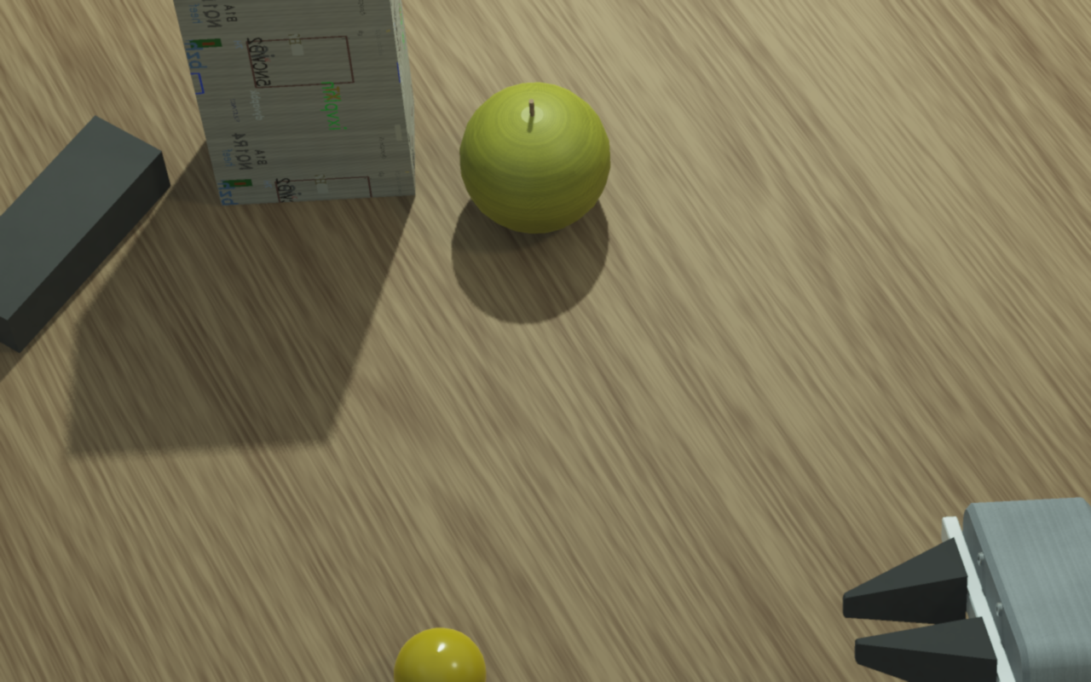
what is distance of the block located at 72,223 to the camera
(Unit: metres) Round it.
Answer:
1.24 meters
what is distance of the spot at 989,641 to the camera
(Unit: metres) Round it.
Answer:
0.93 meters
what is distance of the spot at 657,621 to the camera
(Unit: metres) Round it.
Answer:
1.15 meters
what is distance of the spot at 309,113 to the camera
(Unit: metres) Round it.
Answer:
1.22 meters
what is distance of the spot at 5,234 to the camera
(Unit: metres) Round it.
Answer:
1.24 meters
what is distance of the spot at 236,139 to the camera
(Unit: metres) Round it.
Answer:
1.24 meters
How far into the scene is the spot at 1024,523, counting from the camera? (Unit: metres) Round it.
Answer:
0.98 meters
